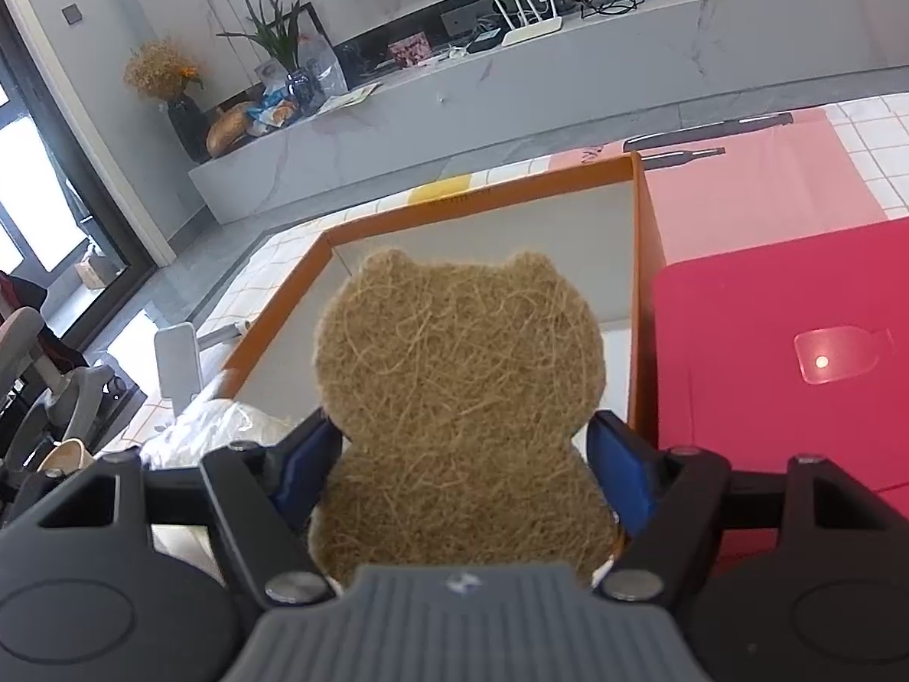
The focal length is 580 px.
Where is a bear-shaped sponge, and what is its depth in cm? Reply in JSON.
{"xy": [461, 352], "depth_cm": 11.4}
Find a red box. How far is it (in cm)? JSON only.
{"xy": [843, 367], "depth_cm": 13.9}
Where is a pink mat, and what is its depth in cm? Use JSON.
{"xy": [767, 176], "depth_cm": 42.0}
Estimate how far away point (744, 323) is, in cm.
16.9
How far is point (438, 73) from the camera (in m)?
1.744
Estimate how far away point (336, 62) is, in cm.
204.6
